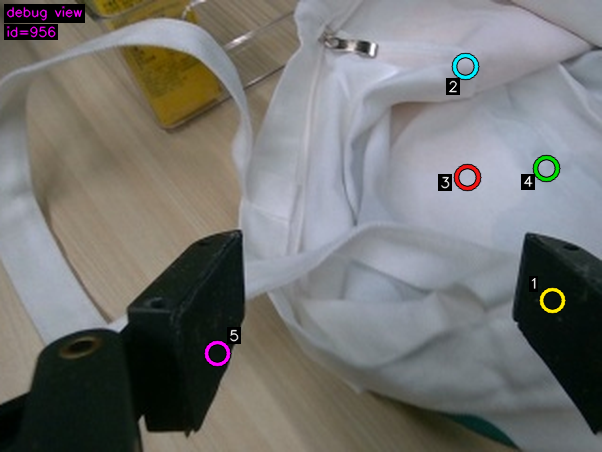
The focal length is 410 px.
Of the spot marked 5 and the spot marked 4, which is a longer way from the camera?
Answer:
spot marked 4
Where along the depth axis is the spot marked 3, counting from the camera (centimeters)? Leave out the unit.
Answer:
21.8
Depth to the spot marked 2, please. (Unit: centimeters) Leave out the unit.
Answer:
19.9
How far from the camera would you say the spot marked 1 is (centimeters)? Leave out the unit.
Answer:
8.0
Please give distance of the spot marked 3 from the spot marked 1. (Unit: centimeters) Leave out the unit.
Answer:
15.0
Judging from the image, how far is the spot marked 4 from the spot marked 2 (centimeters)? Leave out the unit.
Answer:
7.4
